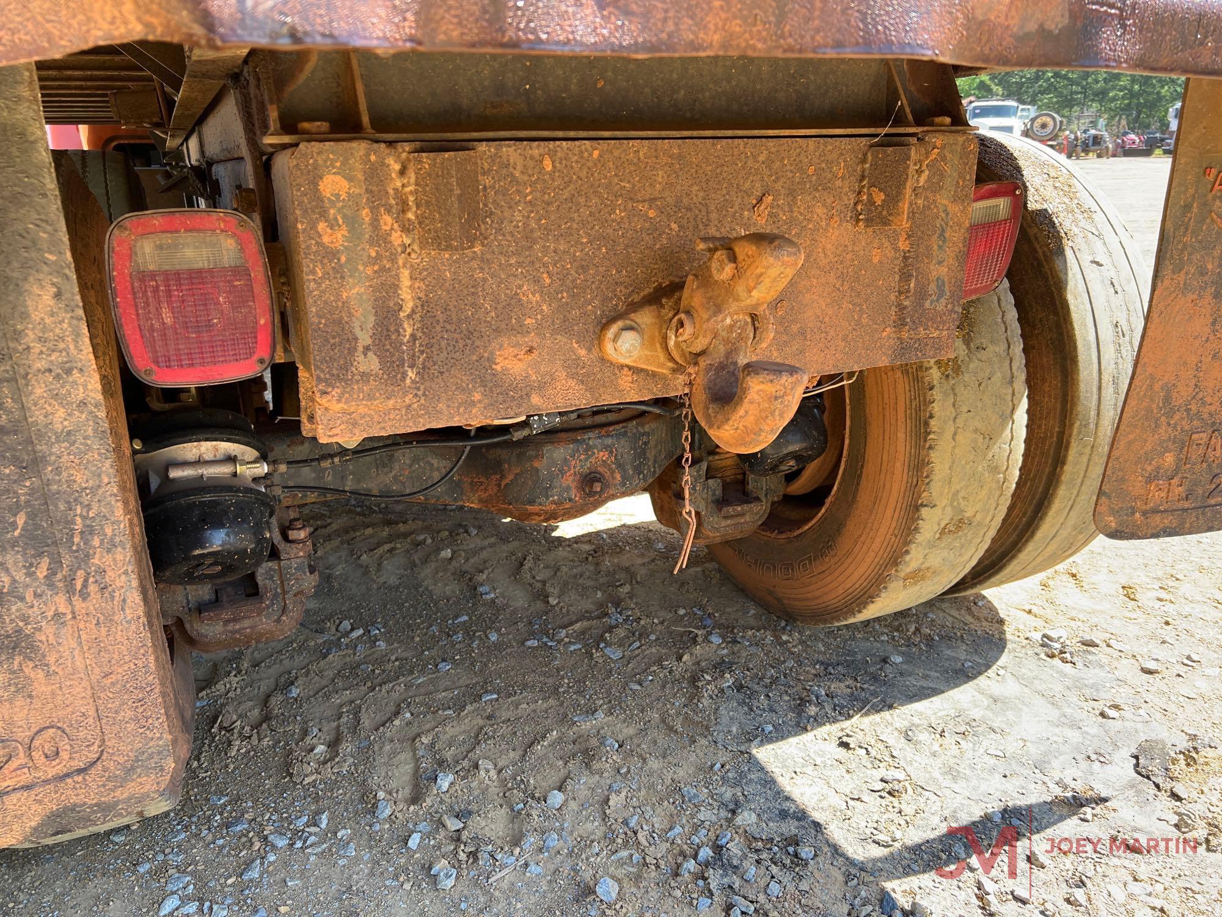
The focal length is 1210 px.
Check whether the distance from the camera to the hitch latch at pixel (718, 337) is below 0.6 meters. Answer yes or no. No
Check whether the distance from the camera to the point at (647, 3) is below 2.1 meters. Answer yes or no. Yes
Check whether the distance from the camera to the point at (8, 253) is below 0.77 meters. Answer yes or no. No
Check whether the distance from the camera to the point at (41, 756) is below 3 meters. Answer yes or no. Yes
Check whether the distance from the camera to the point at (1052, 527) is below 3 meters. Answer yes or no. Yes
